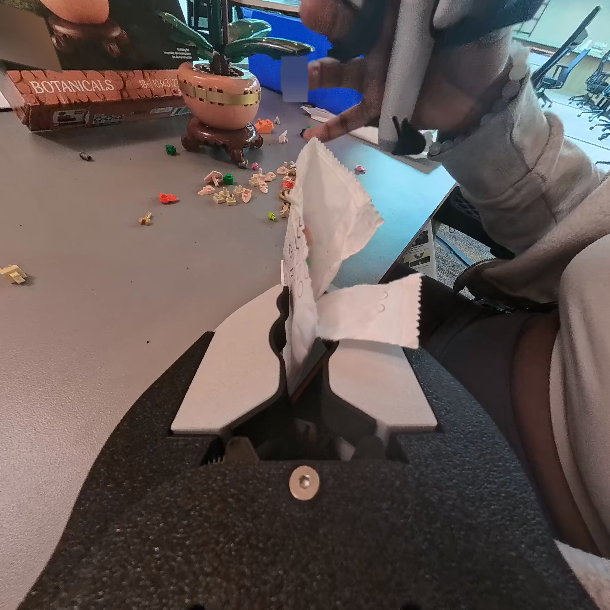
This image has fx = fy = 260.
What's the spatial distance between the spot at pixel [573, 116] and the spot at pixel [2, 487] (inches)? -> 278.0
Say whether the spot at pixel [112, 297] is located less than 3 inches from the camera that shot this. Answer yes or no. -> no
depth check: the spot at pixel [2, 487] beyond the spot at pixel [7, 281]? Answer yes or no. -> no
